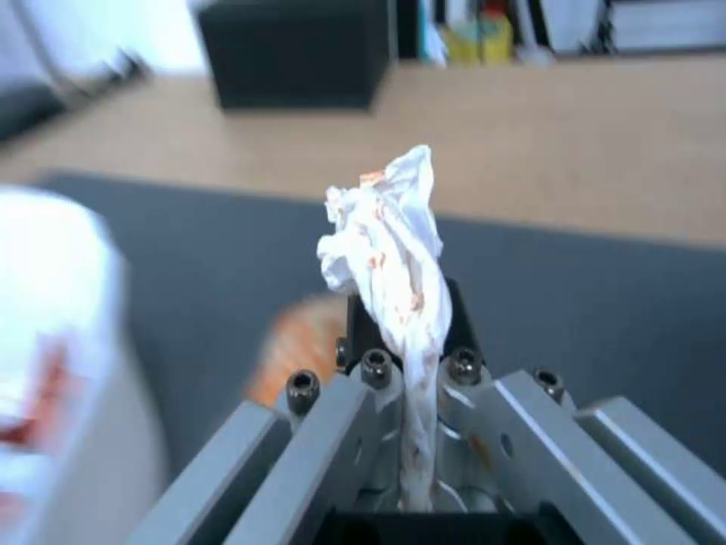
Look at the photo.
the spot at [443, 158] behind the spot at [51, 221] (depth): 13.5 centimetres
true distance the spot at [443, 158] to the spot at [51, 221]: 27.7 centimetres
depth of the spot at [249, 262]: 27.1 centimetres
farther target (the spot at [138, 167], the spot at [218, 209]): The spot at [138, 167]
